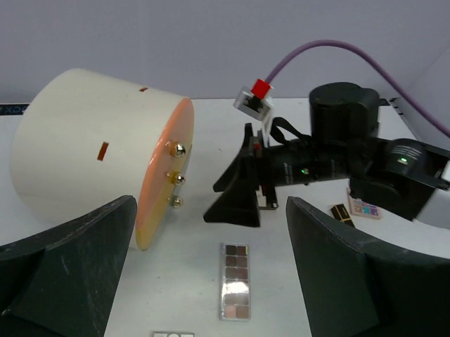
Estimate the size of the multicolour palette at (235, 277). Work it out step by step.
True size ≈ 12.7 cm
Endpoints: (235, 244), (235, 319)
Size in the image = 319 - 244 = 75 px
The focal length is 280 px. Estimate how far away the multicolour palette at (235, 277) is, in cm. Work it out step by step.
Distance from the camera = focal length × true size / size in the image = 280 × 12.7 / 75 = 47.4 cm
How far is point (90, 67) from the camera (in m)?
0.59
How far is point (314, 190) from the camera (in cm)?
62.9
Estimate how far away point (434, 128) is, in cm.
80.2
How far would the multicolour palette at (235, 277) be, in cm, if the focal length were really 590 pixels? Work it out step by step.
Distance from the camera = focal length × true size / size in the image = 590 × 12.7 / 75 = 99.9 cm
